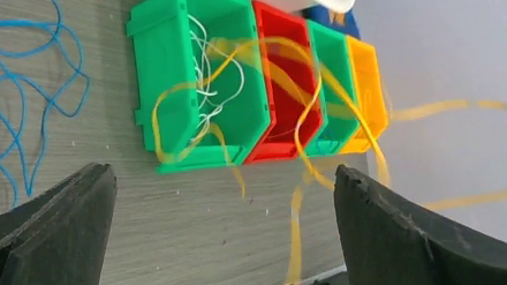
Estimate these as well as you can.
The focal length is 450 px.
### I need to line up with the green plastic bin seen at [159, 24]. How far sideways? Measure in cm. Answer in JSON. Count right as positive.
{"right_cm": -6.4}

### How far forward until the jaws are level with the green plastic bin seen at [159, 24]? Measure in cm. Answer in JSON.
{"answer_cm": 25.8}

